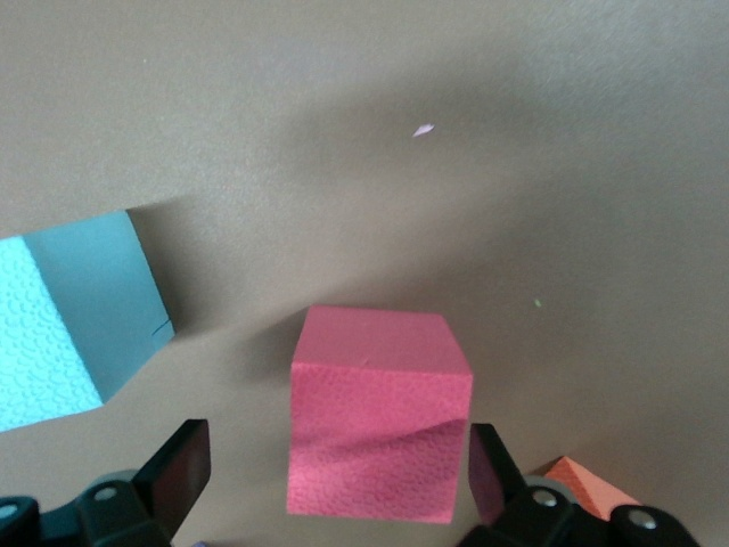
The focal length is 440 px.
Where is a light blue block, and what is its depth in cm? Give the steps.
Pixel: (84, 319)
Edges: (49, 229), (93, 406)
Size in pixels = √((93 − 49)² + (406 − 229)²) = 182 px
Actual size ≈ 5.8 cm
Distance from the camera = focal length × actual size / size in pixels = 440 × 5.8 / 182 = 14.0 cm
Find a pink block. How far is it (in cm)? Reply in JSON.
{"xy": [383, 378], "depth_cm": 14.4}
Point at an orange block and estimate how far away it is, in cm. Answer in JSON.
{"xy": [596, 495], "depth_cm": 20.1}
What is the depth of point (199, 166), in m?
0.182
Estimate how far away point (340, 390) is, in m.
0.144
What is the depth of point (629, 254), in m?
0.194
